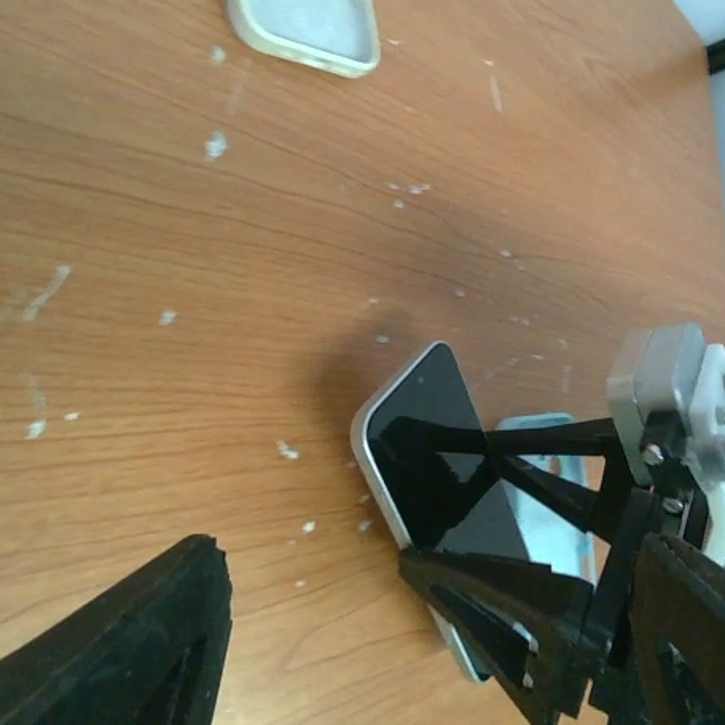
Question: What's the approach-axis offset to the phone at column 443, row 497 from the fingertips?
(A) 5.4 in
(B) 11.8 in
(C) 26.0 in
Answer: A

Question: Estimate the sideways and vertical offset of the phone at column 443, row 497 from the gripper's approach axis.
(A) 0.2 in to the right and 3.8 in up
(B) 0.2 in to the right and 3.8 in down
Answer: B

